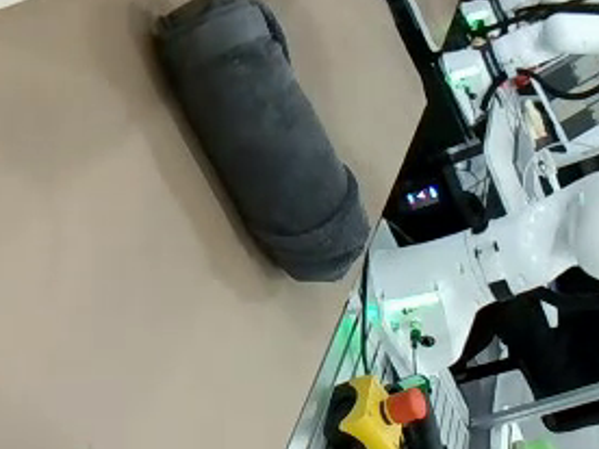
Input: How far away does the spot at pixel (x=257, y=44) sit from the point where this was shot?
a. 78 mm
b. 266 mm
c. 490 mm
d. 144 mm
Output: c
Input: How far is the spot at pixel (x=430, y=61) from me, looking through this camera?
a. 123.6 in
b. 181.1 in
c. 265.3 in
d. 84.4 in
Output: d
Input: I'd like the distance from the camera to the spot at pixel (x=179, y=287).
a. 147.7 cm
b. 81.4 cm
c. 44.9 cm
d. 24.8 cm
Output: c
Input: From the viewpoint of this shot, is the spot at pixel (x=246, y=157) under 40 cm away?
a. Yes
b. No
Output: b
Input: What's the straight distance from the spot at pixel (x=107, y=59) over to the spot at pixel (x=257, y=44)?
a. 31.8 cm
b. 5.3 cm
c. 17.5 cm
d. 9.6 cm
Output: d
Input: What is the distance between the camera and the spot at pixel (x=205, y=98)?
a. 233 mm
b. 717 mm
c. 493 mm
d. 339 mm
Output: c
